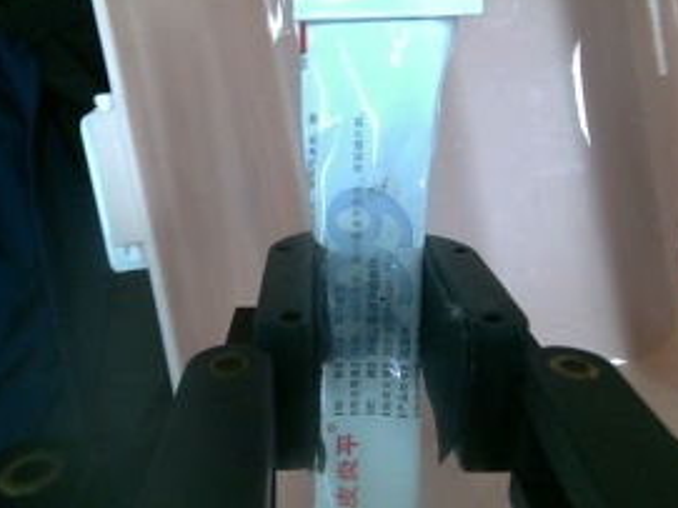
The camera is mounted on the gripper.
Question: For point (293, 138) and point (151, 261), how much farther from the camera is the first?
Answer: Around 10.8 cm deeper.

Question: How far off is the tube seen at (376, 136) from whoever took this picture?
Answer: 9.1 cm, roughly.

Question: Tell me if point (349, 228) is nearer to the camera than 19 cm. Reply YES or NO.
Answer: YES

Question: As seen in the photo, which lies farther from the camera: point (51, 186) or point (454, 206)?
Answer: Point (51, 186) is more distant.

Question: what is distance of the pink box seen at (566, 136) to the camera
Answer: 22.1 cm from the camera.

